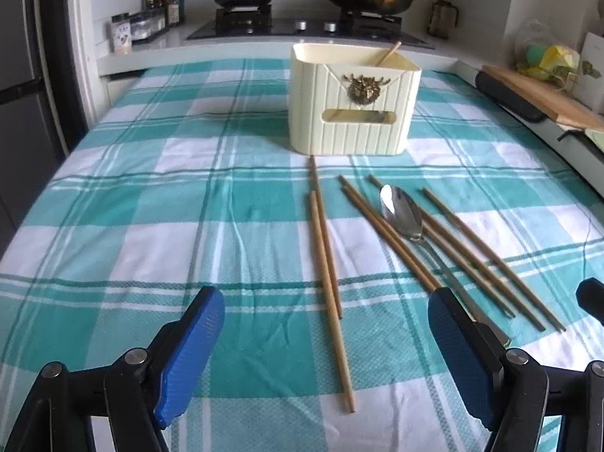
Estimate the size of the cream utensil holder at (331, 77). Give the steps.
Physical size ≈ 16.0 cm
Edge pixels: (289, 96), (414, 106)
Size in pixels = √((414 - 289)² + (106 - 96)²) = 125 px
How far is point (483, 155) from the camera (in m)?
0.47
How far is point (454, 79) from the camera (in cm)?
81.1
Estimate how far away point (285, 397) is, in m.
0.18
